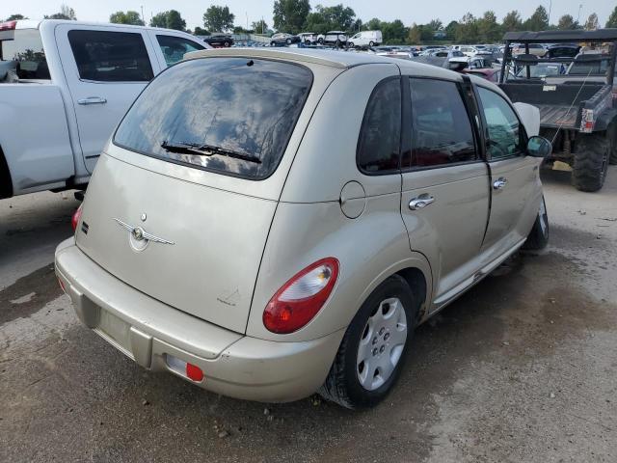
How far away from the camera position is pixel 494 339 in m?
3.39

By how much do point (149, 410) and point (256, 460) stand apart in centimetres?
66

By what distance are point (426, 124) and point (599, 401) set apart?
1797mm

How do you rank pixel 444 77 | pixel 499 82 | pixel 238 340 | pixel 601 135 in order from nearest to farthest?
pixel 238 340, pixel 444 77, pixel 601 135, pixel 499 82

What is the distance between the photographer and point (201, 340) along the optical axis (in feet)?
6.74

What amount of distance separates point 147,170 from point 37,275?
89.7 inches

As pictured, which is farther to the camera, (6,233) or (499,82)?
(499,82)

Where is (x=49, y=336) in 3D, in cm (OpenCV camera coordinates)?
(-168, 68, 325)

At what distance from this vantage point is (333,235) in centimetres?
216

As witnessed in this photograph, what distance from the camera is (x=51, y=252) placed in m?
4.61

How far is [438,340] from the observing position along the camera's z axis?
3.36 m

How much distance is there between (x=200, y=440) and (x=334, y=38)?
5305 centimetres

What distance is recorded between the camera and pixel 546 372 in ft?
9.89

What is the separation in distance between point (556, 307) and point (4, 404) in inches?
146

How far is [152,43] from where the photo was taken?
541 cm

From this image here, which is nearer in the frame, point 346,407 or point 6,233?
point 346,407

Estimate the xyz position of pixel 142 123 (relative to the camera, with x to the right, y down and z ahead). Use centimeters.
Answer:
(-93, -60, 279)

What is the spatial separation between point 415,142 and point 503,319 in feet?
5.52

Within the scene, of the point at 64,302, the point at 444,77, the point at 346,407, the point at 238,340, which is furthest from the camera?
the point at 64,302

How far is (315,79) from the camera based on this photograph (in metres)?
2.33

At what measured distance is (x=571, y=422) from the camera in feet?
8.50

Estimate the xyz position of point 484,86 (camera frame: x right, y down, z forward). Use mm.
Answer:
(1240, -1023, 3539)

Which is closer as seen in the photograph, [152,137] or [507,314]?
[152,137]
